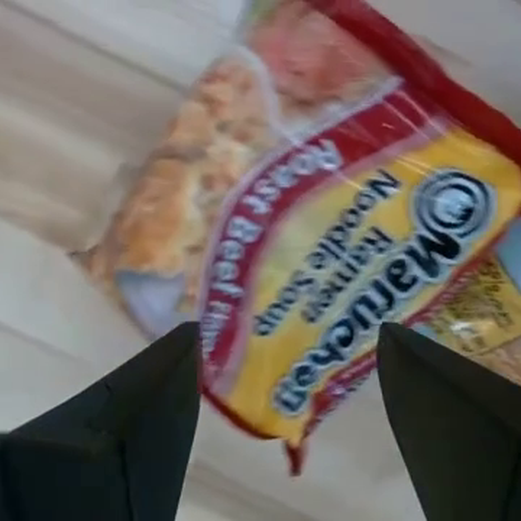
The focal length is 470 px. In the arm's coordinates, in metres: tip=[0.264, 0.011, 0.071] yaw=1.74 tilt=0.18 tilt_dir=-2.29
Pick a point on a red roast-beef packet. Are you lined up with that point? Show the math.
Red roast-beef packet: at (330, 275)
Going straight down, the gripper lands at: (297, 294)
Gap right in the image ≈ 0.010 m
Gap up in the image ≈ 0.006 m
Image right, in the arm's axes = (cos(yaw), sin(yaw)) = (cos(1.74), sin(1.74)) = (-0.168, 0.986)
Image up, in the arm's axes = (-sin(yaw), cos(yaw)) = (-0.986, -0.168)
Move = gap right · image right + gap up · image up = 0.010 · (-0.168, 0.986) + 0.006 · (-0.986, -0.168) = (-0.008, 0.009) m
New position = tip + move = (0.264, 0.011) + (-0.008, 0.009) = (0.256, 0.020) m
Length of the move = √((-0.008)² + 0.009²) = 0.012 m
Lined up (within 0.02 m)? 0.012 < 0.02, so yes
